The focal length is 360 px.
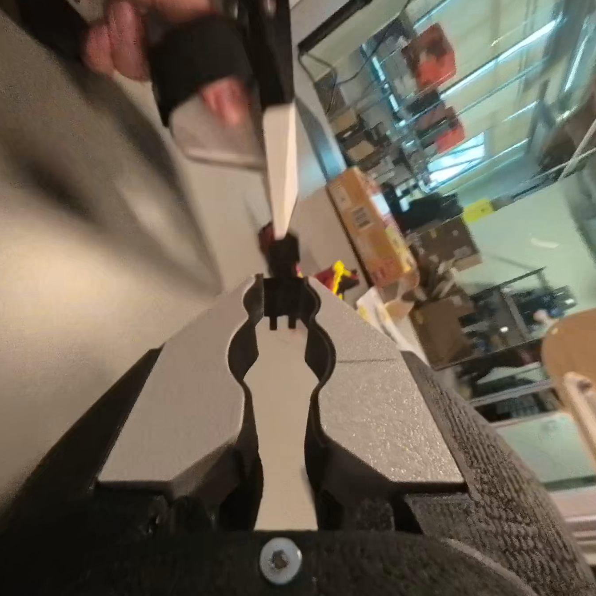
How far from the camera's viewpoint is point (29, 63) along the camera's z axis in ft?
0.51

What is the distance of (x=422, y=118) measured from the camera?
14.283 feet

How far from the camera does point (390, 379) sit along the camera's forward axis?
0.282 feet

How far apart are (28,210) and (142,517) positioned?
121 millimetres

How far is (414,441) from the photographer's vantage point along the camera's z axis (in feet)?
0.23

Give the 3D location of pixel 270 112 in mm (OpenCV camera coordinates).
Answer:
(-13, -83, 165)

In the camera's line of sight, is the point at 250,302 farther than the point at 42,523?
Yes

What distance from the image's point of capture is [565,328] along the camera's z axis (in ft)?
1.35

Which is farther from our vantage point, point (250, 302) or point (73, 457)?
point (250, 302)

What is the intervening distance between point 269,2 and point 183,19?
36 mm

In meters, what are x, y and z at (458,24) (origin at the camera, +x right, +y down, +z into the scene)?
(1.720, -2.945, 4.096)

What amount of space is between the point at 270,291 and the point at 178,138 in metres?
0.09

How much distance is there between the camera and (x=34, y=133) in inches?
5.57

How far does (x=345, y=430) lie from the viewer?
7.3cm

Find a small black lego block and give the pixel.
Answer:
(284, 301)

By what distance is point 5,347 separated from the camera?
0.10 metres
